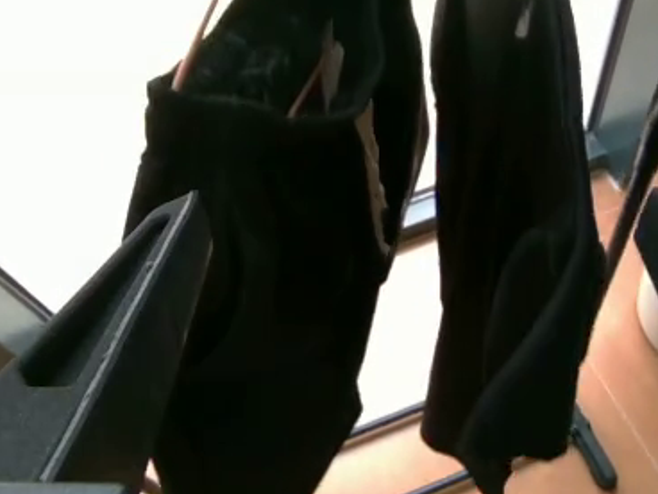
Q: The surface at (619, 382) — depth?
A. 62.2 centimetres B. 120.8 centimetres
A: B. 120.8 centimetres
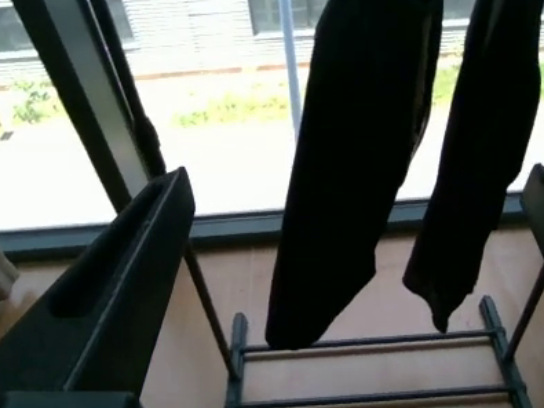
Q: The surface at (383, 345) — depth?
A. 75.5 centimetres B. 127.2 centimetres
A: B. 127.2 centimetres
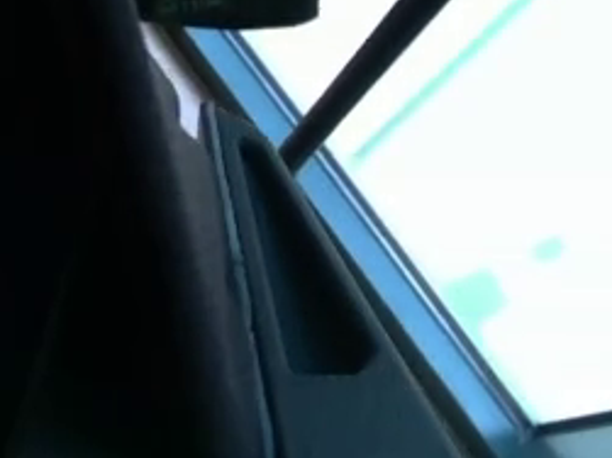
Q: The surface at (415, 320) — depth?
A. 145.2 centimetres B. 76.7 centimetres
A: A. 145.2 centimetres
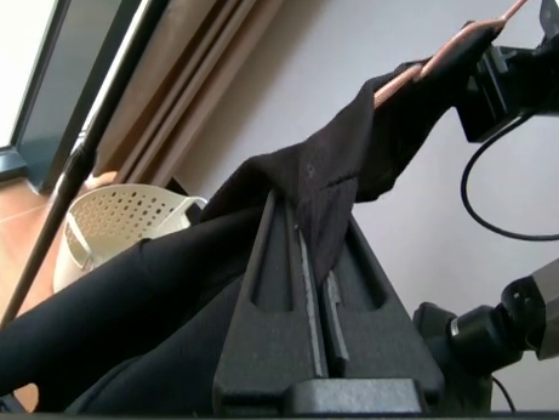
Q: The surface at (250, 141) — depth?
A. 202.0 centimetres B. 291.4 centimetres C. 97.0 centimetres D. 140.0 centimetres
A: D. 140.0 centimetres
